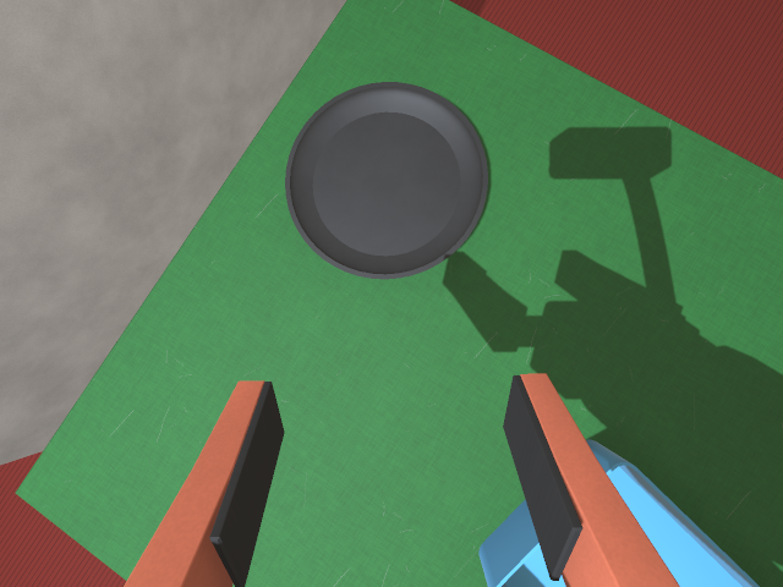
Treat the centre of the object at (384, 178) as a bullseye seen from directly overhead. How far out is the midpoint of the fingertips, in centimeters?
15.2 cm
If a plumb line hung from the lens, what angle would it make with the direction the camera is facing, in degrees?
6 deg
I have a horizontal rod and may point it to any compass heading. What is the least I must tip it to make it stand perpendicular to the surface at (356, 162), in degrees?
90 deg
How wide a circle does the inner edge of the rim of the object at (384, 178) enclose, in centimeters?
16.5 cm
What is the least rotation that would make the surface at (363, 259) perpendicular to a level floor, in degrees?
67 deg
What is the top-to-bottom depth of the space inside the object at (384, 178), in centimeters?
1.0 cm
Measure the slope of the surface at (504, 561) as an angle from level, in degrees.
90 deg
